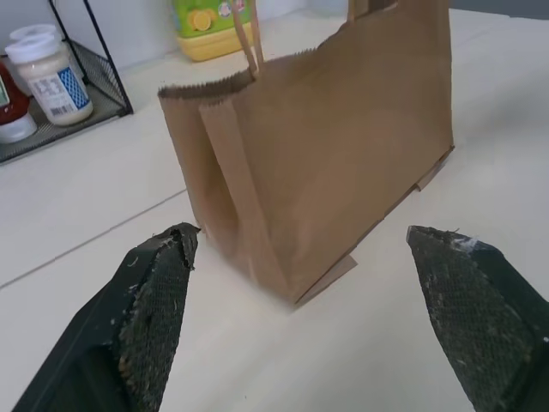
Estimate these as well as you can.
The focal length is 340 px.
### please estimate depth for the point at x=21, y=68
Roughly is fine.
The depth is 40 cm.

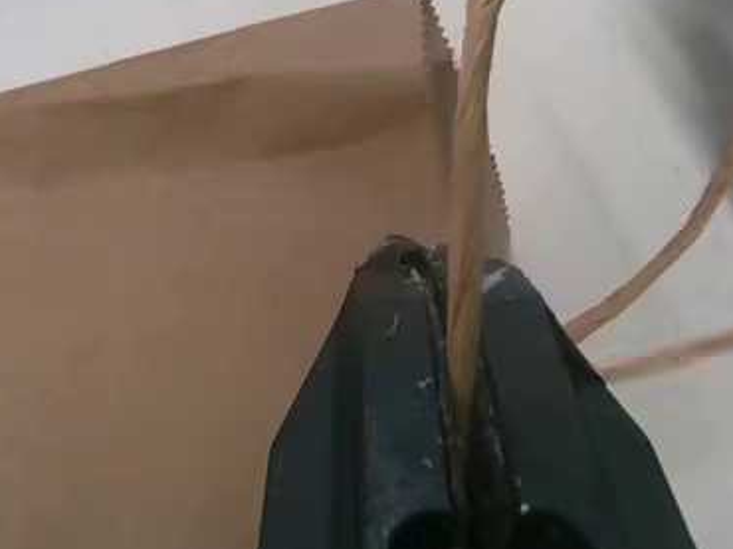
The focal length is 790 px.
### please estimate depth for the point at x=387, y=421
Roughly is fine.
The depth is 6 cm.

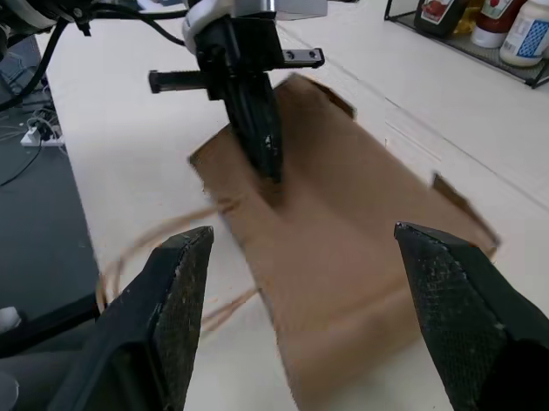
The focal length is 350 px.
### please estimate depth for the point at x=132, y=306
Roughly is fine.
The depth is 6 cm.

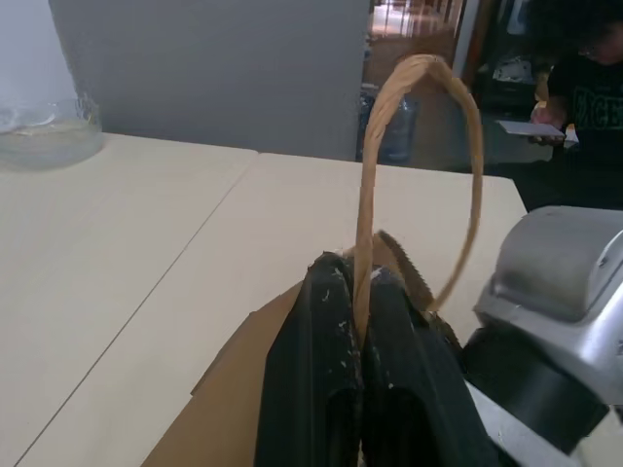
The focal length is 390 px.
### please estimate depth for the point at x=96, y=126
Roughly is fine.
The depth is 64 cm.

